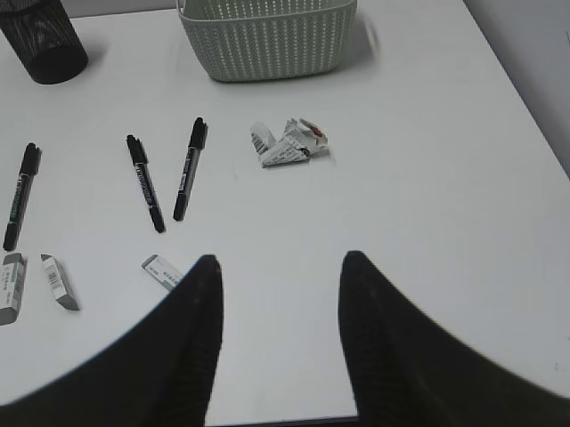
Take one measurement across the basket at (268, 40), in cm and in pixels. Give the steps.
True size ≈ 17.9 cm
Opposite edges: (190, 41), (348, 41)
Size in pixels = 348 − 190 = 158 px
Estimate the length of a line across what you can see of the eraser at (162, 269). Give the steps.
True size ≈ 1.8 cm
Opposite edges: (155, 279), (169, 262)
Size in pixels = √((169 − 155)² + (279 − 262)²) = 22 px
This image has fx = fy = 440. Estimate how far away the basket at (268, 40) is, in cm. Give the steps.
Depth = focal length × true size ÷ size in pixels = 440 × 17.9 ÷ 158 = 49.8 cm
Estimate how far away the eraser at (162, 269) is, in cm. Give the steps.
Depth = focal length × true size ÷ size in pixels = 440 × 1.8 ÷ 22 = 36.0 cm
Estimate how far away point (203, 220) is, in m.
0.41
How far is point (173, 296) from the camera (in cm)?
9.3
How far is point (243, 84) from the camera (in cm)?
53.2
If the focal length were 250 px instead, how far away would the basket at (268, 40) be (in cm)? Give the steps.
Depth = focal length × true size ÷ size in pixels = 250 × 17.9 ÷ 158 = 28.3 cm
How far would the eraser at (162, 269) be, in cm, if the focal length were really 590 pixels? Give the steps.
Depth = focal length × true size ÷ size in pixels = 590 × 1.8 ÷ 22 = 48.3 cm
